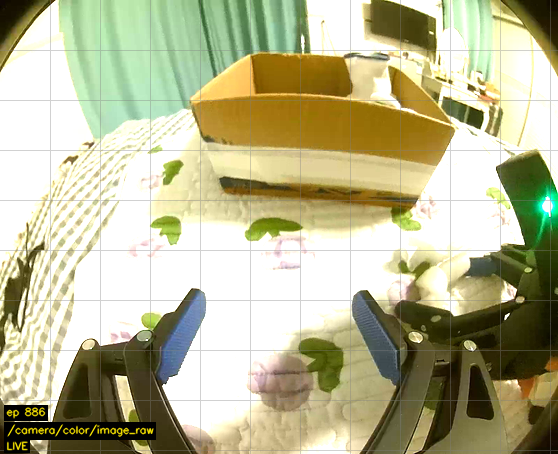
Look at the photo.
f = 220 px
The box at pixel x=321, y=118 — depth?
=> 13.4 cm
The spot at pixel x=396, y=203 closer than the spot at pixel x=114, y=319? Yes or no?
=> no
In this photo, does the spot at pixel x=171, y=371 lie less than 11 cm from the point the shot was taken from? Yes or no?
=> yes
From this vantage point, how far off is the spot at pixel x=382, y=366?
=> 7.0 cm
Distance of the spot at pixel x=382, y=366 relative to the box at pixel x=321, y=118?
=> 15.2 cm
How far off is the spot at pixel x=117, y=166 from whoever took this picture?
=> 25.9 cm
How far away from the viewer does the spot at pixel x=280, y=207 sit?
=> 21.6 cm
